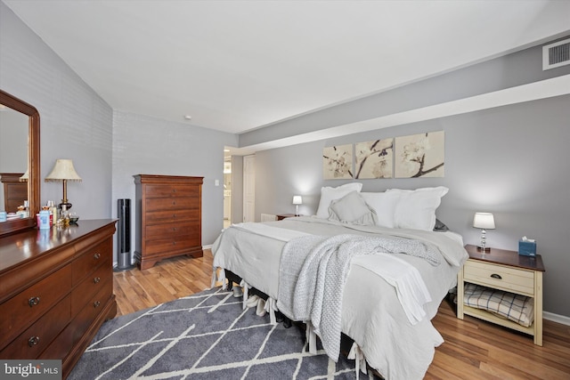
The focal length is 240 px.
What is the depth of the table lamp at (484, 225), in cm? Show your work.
Opposite edges: (484, 212), (484, 252)
Actual size ≈ 40.0 cm
Size in pixels = 252 - 212 = 40 px
Distance from the camera = focal length × actual size / size in pixels = 240 × 40.0 / 40 = 240.0 cm
